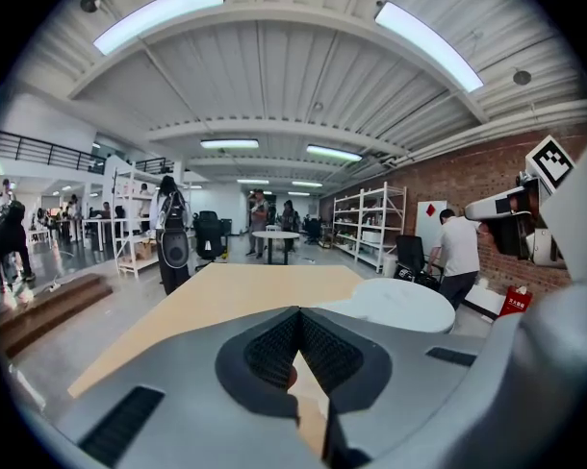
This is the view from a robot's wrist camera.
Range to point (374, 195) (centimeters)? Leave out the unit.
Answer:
330
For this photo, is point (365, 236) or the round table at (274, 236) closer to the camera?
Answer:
round table at (274, 236)
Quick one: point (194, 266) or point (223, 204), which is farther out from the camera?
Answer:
point (223, 204)
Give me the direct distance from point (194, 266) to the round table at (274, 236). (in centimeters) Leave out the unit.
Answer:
179
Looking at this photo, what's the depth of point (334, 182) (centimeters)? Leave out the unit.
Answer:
528
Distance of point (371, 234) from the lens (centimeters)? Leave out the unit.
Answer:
306
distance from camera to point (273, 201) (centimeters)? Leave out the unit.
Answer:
562
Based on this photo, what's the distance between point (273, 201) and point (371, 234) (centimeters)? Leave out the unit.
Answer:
385
